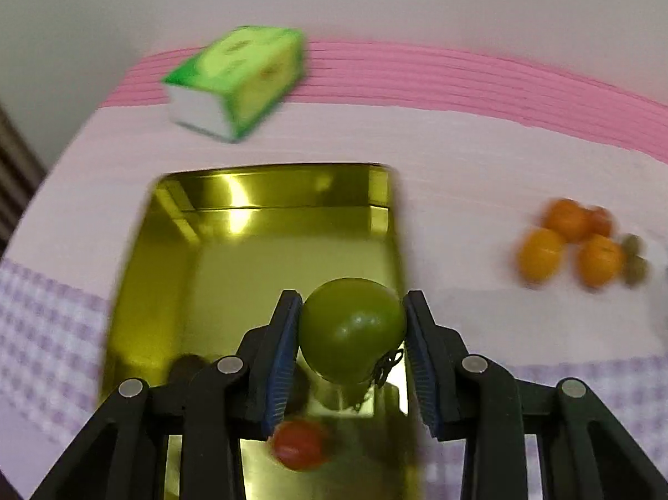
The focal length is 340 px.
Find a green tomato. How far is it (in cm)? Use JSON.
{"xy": [352, 328], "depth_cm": 10.6}
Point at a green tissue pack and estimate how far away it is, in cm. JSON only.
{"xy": [239, 86], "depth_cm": 27.6}
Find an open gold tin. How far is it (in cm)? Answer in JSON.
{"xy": [266, 191], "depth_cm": 24.1}
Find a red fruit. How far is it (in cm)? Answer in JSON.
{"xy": [299, 445], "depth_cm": 14.8}
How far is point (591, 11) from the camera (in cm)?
31.4
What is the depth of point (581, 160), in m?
0.307
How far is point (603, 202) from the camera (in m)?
0.275
